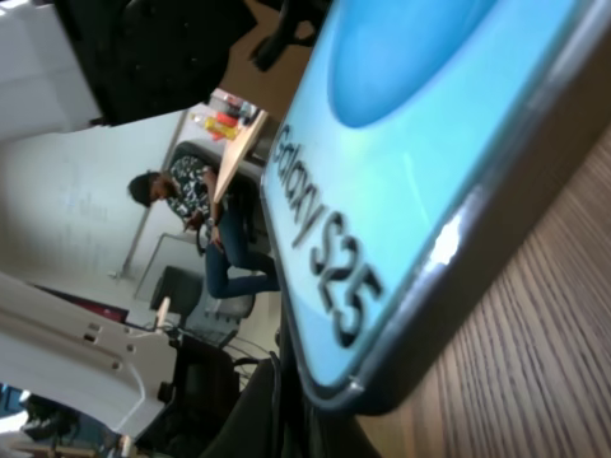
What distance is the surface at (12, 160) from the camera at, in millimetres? 2525 millimetres
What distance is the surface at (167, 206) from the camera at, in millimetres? 2784 millimetres
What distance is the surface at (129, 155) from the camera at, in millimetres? 2538 millimetres
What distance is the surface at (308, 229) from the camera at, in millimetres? 65 millimetres
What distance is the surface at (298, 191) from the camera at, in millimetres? 75 millimetres
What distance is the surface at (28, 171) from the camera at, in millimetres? 2575 millimetres
